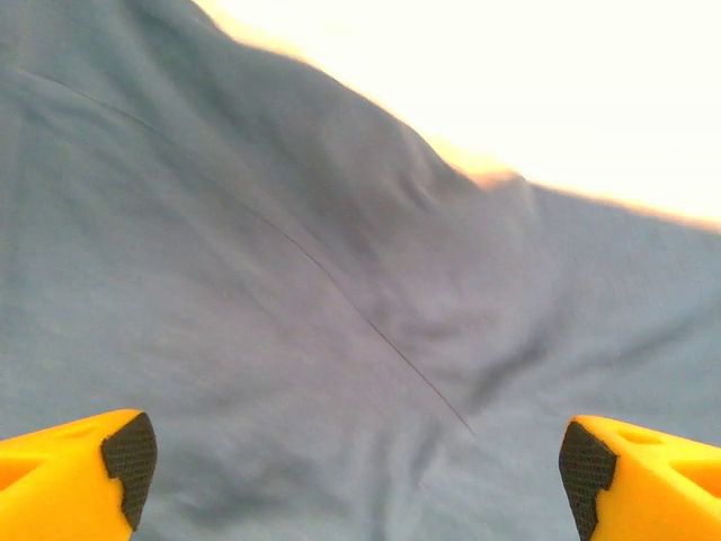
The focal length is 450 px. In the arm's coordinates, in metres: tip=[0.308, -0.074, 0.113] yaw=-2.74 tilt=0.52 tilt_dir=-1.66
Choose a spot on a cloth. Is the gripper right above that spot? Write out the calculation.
Cloth: pixel (358, 338)
Spot straight below the gripper: (294, 352)
Gap right in the image ≈ 0.028 m
Gap up in the image ≈ 0.005 m
Image right, in the arm's axes = (cos(yaw), sin(yaw)) = (cos(-2.74), sin(-2.74)) = (-0.920, -0.391)
Image up, in the arm's axes = (-sin(yaw), cos(yaw)) = (0.391, -0.920)
Move = gap right · image right + gap up · image up = 0.028 · (-0.920, -0.391) + 0.005 · (0.391, -0.920) = (-0.024, -0.016) m
Target = tip + move = (0.308, -0.074) + (-0.024, -0.016) = (0.284, -0.090) m
Length of the move = √((-0.024)² + (-0.016)²) = 0.029 m
Lined up (within 0.02 m)? 0.029 ≥ 0.02, so no
